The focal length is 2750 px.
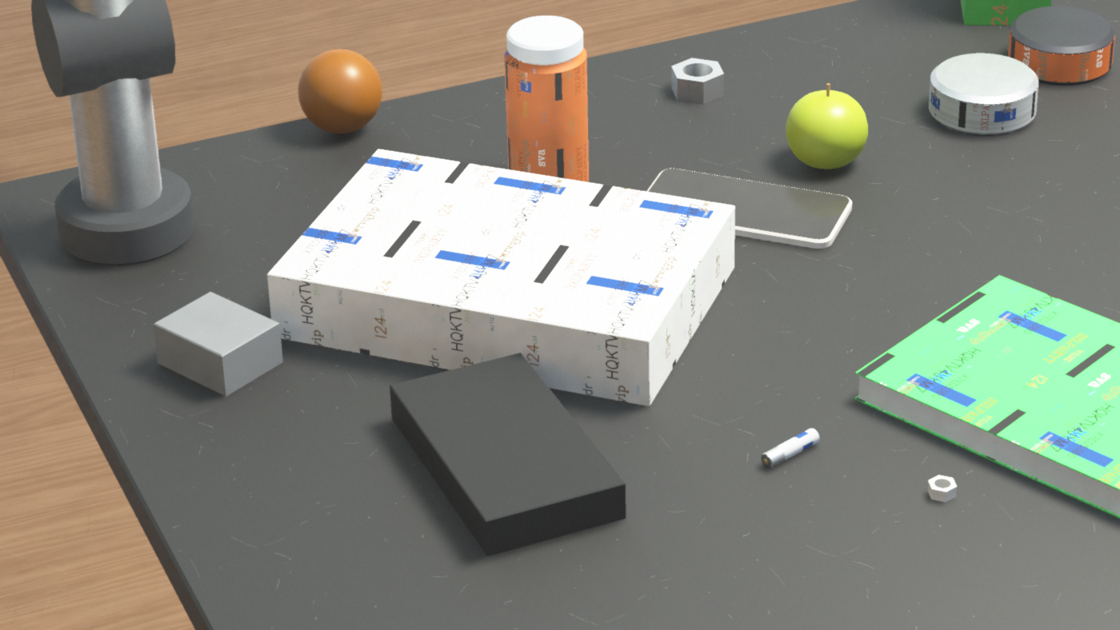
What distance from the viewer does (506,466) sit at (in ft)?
5.729

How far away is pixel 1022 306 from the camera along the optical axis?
1.910m

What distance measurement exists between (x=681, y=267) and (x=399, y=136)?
14.69 inches

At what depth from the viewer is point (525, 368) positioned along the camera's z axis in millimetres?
1843

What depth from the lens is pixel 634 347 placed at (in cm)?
183.1

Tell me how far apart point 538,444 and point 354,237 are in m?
0.265

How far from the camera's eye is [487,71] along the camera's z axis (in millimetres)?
3833

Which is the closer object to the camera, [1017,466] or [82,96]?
[1017,466]

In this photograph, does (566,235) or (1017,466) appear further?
(566,235)

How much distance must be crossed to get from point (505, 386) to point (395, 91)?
6.570 feet

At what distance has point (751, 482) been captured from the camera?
1774 mm

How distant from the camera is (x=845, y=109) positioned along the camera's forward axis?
6.882ft

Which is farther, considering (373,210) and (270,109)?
(270,109)

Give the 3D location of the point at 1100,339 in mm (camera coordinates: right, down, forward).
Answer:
(367, 17, 1871)

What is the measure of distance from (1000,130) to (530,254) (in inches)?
17.71

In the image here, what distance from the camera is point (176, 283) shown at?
6.573 feet

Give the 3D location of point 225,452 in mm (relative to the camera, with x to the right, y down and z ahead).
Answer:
(-221, 91, 1816)
